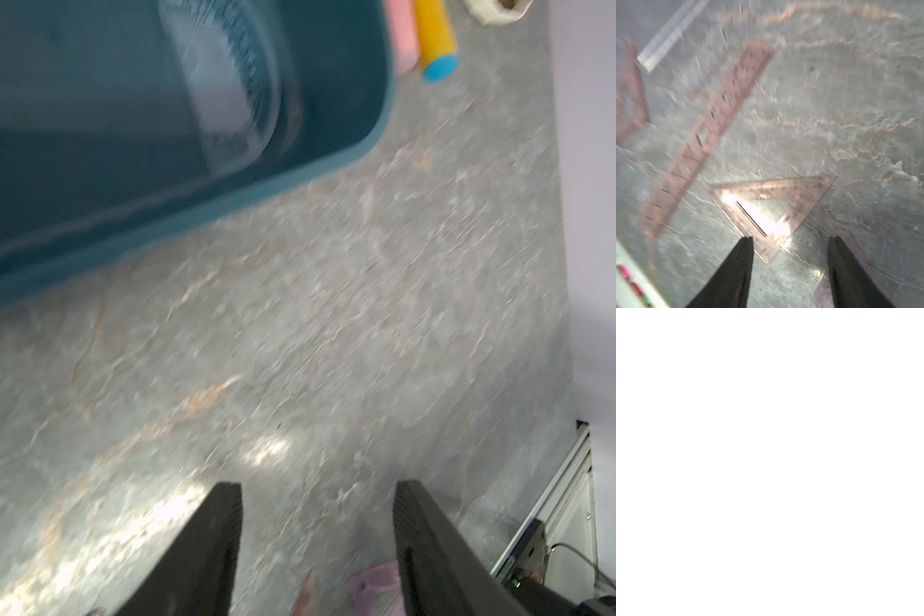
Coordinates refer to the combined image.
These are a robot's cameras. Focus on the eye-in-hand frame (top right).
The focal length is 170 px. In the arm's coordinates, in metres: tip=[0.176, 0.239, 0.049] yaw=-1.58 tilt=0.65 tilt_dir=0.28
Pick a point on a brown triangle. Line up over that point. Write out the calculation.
Brown triangle: pixel (775, 197)
Spot straight below the gripper: (801, 227)
Error right in the picture ≈ -0.021 m
Error up in the picture ≈ 0.022 m
Picture right, in the arm's axes = (cos(yaw), sin(yaw)) = (cos(-1.58), sin(-1.58)) = (-0.009, -1.000)
Picture up, in the arm's axes = (-sin(yaw), cos(yaw)) = (1.000, -0.009)
Move = error right × picture right + error up × picture up = -0.021 × (-0.009, -1.000) + 0.022 × (1.000, -0.009) = (0.022, 0.021) m
Goal = tip + move = (0.176, 0.239) + (0.022, 0.021) = (0.198, 0.260) m
Distance to move = √(0.022² + 0.021²) = 0.030 m
Lined up already (within 0.02 m)? 0.030 ≥ 0.02, so no
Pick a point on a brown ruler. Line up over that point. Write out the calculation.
Brown ruler: pixel (706, 138)
Spot straight below the gripper: (801, 227)
Error right in the picture ≈ -0.094 m
Error up in the picture ≈ 0.072 m
Picture right, in the arm's axes = (cos(yaw), sin(yaw)) = (cos(-1.58), sin(-1.58)) = (-0.009, -1.000)
Picture up, in the arm's axes = (-sin(yaw), cos(yaw)) = (1.000, -0.009)
Move = error right × picture right + error up × picture up = -0.094 × (-0.009, -1.000) + 0.072 × (1.000, -0.009) = (0.073, 0.093) m
Goal = tip + move = (0.176, 0.239) + (0.073, 0.093) = (0.249, 0.332) m
Distance to move = √(0.073² + 0.093²) = 0.118 m
Lined up already (within 0.02 m)? 0.118 ≥ 0.02, so no
